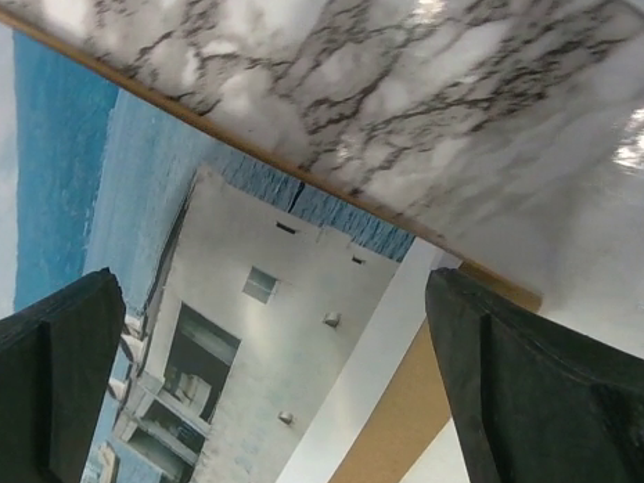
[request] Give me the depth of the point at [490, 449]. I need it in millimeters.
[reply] 107 mm
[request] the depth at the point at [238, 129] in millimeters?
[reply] 152 mm
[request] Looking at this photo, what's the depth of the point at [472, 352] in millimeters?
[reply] 115 mm
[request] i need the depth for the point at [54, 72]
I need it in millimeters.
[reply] 161 mm
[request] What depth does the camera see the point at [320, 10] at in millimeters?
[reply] 133 mm
